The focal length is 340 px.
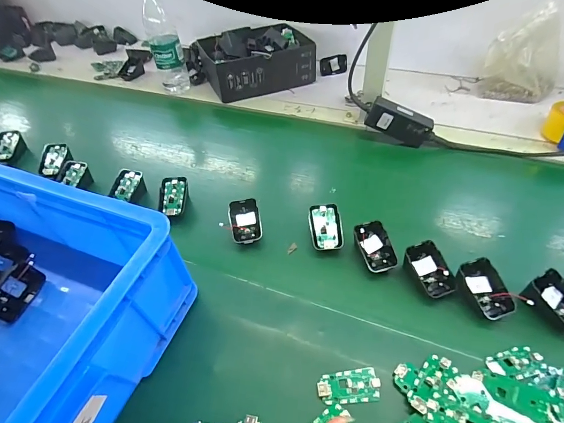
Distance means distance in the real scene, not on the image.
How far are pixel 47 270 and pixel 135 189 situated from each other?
0.571ft

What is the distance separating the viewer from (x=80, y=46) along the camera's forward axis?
1.116m

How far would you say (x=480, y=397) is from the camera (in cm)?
32.9

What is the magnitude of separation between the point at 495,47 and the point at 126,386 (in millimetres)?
842

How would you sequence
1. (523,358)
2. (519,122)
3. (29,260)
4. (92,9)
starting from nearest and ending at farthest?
(523,358)
(29,260)
(519,122)
(92,9)

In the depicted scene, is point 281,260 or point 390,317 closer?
point 390,317

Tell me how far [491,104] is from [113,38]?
1.134m

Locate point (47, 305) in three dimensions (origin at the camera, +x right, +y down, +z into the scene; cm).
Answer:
(-31.4, 12.6, 45.3)

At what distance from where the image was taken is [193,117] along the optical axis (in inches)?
35.61

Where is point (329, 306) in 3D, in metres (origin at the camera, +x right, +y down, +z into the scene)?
(0.061, 0.119, 0.428)

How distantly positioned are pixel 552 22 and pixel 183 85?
775 mm

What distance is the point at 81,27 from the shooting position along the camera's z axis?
3.718 feet

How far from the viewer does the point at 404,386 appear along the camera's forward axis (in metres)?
0.352

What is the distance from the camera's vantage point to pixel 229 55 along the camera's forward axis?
0.772 metres

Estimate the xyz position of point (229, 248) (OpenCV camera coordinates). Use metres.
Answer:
(-0.077, 0.054, 0.499)

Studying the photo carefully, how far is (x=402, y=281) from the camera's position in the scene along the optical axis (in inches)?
17.77

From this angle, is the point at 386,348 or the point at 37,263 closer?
the point at 386,348

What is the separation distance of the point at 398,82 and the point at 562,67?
459 mm

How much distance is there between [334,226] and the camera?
1.605ft

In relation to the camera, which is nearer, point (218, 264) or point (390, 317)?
point (390, 317)

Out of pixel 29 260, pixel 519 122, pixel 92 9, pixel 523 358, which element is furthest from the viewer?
pixel 92 9

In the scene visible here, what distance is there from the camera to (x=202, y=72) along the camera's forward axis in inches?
34.83

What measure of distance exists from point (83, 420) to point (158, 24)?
0.730 metres
